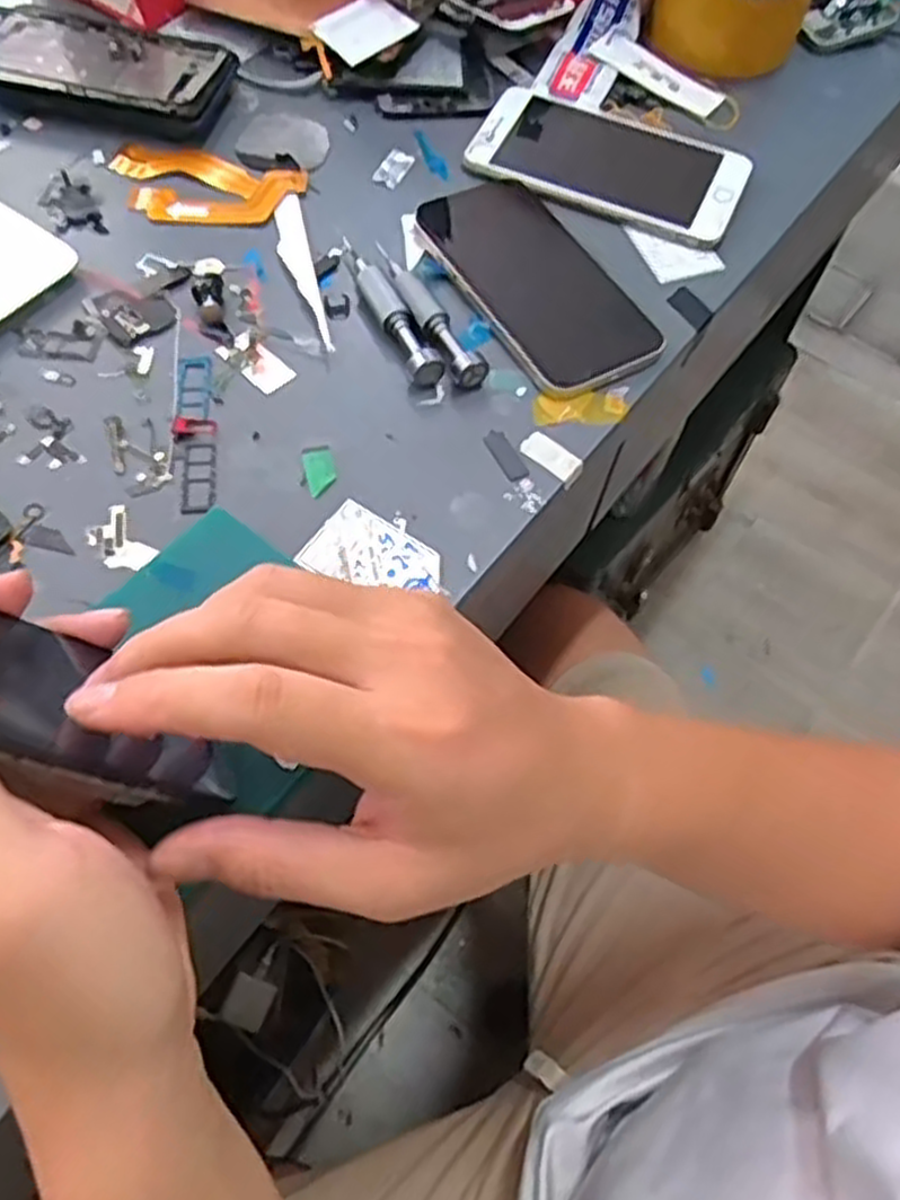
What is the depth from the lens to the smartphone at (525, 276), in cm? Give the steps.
Opposite edges: (449, 194), (617, 380)
Physical size across the line of sight ≈ 13.1 cm
Size in pixels = √((617 - 449)² + (380 - 194)²) = 251 px
Focal length ≈ 860 px
Distance = focal length × physical size / size in pixels = 860 × 13.1 / 251 = 44.9 cm
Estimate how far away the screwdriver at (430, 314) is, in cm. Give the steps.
Opposite edges: (386, 254), (477, 388)
Physical size across the line of sight ≈ 8.2 cm
Size in pixels = √((477 - 386)² + (388 - 254)²) = 162 px
Distance = focal length × physical size / size in pixels = 860 × 8.2 / 162 = 43.5 cm
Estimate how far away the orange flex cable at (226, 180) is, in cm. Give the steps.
Opposite edges: (109, 169), (308, 183)
Physical size across the line of sight ≈ 11.2 cm
Size in pixels = √((308 - 109)² + (183 - 169)²) = 199 px
Distance = focal length × physical size / size in pixels = 860 × 11.2 / 199 = 48.4 cm
